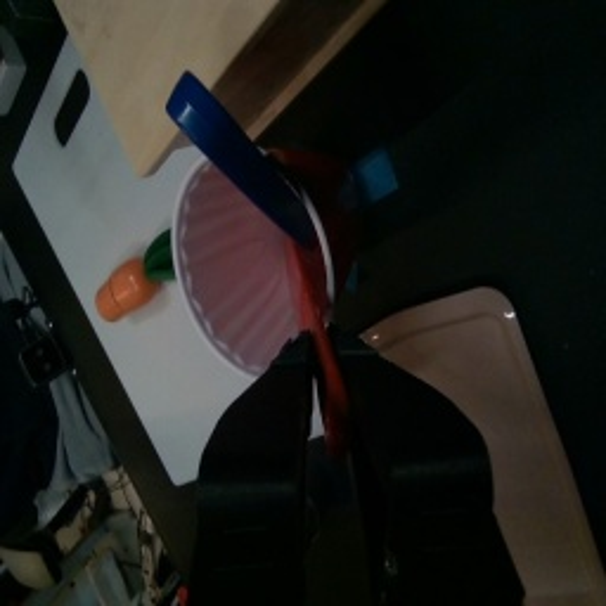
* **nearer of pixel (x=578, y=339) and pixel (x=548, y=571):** pixel (x=578, y=339)
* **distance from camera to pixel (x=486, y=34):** 194 mm
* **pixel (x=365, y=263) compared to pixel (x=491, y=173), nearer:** pixel (x=491, y=173)
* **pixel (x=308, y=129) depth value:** 252 mm
